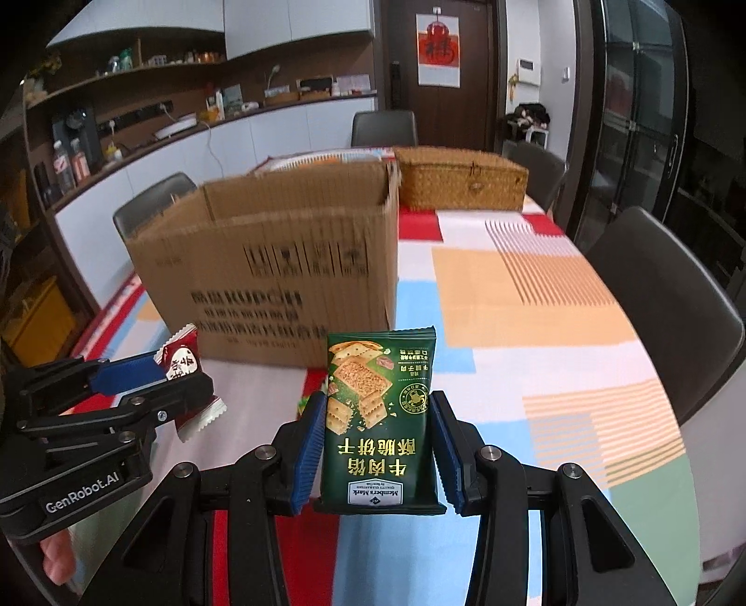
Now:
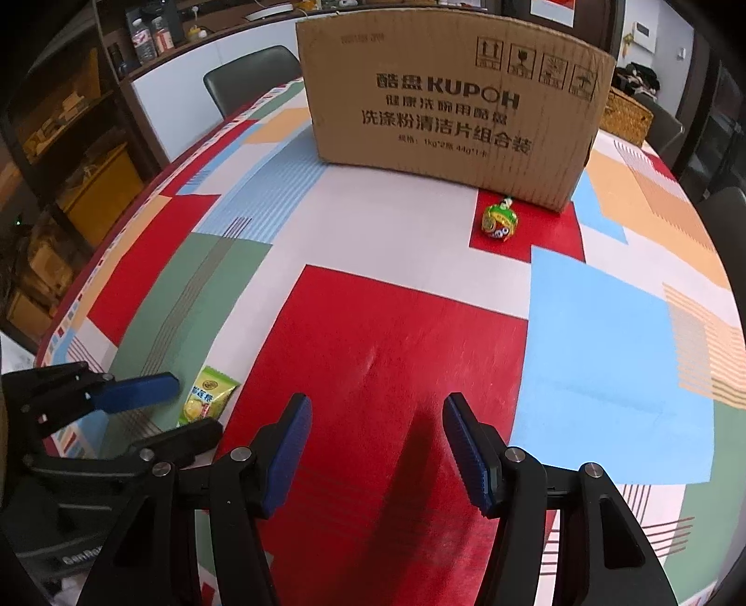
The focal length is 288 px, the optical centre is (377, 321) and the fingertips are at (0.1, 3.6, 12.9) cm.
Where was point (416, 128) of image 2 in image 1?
[235, 332]
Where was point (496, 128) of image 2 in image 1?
[293, 323]
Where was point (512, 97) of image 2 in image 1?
[293, 295]
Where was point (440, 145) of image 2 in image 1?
[259, 343]
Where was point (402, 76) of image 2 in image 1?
[206, 292]
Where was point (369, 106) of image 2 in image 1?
[197, 318]
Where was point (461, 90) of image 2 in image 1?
[252, 299]
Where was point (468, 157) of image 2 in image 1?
[284, 349]
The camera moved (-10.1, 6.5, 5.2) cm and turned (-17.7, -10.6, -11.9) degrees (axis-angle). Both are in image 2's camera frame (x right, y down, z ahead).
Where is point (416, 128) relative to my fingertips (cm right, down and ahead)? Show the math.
In image 1: (235, 332)
Lens distortion: too large to triangulate
Depth ≈ 18.4 cm
Right of the camera ≈ 3.0 cm
Down from the camera ≈ -14.8 cm
From the fingertips = (right, down, depth) − fingertips = (3.0, -14.8, 18.4) − (0.1, 3.6, 12.9) = (2.9, -18.4, 5.5) cm
Is that point where the fingertips would close? no
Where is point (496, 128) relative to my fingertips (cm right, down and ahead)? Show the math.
In image 1: (293, 323)
Lens distortion: too large to triangulate
Depth ≈ 15.8 cm
Right of the camera ≈ 8.5 cm
Down from the camera ≈ -13.7 cm
From the fingertips = (right, down, depth) − fingertips = (8.5, -13.7, 15.8) − (0.1, 3.6, 12.9) = (8.4, -17.3, 2.9) cm
Is that point where the fingertips would close? no
